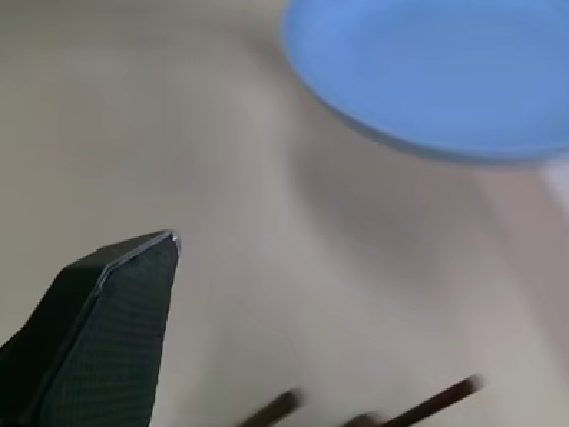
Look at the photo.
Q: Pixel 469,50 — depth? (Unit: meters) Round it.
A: 0.31 meters
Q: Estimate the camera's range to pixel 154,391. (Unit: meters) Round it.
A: 0.09 meters
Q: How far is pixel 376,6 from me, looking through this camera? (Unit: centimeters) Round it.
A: 34 centimeters
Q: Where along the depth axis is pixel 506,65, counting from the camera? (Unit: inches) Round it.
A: 11 inches
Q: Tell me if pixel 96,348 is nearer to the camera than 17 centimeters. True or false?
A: true
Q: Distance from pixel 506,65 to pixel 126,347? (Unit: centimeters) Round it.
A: 27 centimeters
